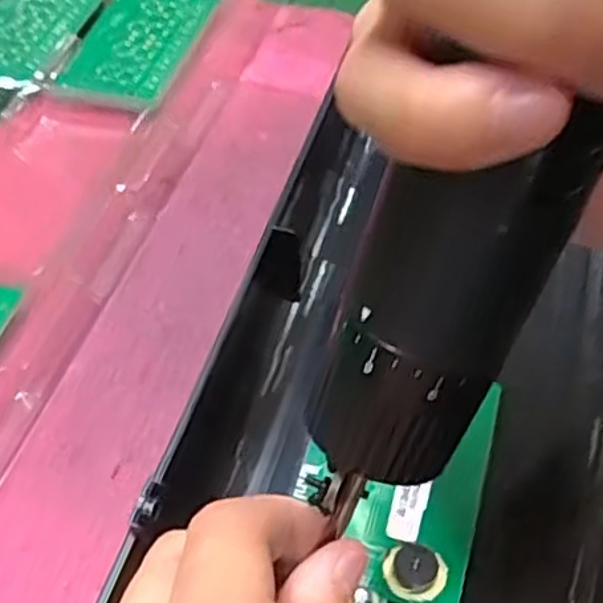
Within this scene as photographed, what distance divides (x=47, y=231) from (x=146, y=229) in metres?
0.045

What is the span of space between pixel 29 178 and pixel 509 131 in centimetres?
30.1

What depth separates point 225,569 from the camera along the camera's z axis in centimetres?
14.0

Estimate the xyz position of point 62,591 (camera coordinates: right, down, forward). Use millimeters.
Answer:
(-79, 96, 242)

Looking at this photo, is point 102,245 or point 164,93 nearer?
point 102,245

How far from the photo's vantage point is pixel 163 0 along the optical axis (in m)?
0.447

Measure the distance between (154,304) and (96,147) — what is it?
10.5cm

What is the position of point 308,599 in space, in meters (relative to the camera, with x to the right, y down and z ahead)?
(0.001, 0.068, 0.169)

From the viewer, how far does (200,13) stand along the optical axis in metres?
0.443

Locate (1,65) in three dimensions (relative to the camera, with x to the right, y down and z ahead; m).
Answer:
(-0.160, -0.123, 0.423)

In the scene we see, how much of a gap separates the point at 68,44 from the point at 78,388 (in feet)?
0.719

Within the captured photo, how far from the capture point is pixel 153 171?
366 millimetres

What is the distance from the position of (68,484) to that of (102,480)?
0.012 metres

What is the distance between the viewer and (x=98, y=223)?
1.144ft

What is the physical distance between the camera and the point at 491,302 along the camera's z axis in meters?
0.144

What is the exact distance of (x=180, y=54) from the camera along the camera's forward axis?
42.1 centimetres

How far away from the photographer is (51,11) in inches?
17.78

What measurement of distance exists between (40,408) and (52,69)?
0.207 m

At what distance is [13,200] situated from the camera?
0.362 m
